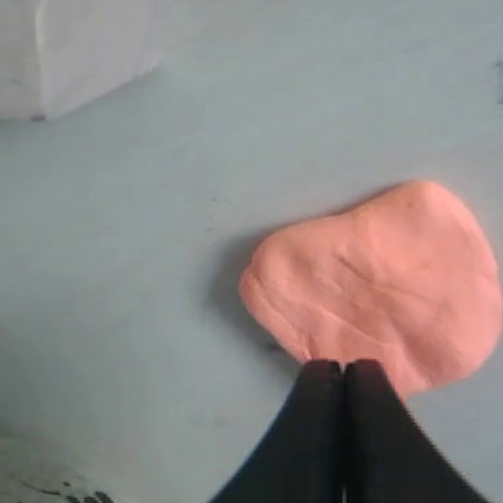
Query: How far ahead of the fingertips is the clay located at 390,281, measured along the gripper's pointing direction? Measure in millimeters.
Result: Approx. 51mm.
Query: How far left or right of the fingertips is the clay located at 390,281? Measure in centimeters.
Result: Should be 1.2cm to the right.
